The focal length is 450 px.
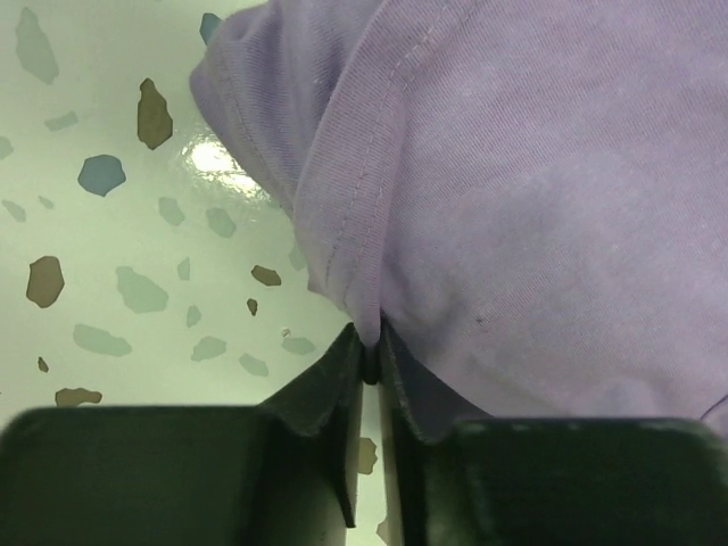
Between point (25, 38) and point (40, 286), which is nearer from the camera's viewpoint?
point (25, 38)

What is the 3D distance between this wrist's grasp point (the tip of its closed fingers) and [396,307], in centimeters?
1.3

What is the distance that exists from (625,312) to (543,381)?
3.5 centimetres

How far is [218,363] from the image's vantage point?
0.161 m

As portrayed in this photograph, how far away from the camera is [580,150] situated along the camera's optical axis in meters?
0.132

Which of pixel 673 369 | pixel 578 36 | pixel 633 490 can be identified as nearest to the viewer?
pixel 633 490

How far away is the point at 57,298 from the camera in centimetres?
15.5

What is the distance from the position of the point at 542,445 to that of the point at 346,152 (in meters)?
0.104

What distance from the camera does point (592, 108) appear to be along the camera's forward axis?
12.9cm

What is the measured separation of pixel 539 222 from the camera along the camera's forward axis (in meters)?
0.137

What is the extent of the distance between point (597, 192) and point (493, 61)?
0.050 meters

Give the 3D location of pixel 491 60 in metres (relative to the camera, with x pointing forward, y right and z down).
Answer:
(0.126, 0.034, -0.062)

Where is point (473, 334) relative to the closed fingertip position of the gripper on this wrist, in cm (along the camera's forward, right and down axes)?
(0.0, 3.5, 0.0)

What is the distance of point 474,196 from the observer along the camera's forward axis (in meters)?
0.136

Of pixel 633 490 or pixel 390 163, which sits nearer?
pixel 633 490

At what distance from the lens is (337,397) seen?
0.304 feet

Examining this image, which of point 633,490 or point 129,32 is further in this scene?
point 129,32

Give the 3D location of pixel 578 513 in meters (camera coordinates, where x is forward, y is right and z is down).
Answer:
(0.030, 0.014, 0.016)

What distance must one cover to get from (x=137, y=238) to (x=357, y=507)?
0.133 meters

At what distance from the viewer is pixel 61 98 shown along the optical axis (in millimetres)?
133

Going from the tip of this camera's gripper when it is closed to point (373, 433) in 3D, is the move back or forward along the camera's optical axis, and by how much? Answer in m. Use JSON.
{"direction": "forward", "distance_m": 0.019}

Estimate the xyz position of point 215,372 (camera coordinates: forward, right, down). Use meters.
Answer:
(0.163, -0.057, 0.034)

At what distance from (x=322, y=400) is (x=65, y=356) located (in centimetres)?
12.8

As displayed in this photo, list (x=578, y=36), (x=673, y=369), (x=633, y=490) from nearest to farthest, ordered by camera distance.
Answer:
1. (x=633, y=490)
2. (x=578, y=36)
3. (x=673, y=369)

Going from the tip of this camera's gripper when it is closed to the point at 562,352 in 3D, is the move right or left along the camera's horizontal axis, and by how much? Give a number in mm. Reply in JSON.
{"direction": "right", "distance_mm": 64}

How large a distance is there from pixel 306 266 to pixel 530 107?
8.4cm

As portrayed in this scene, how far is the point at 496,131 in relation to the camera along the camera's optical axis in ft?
0.429
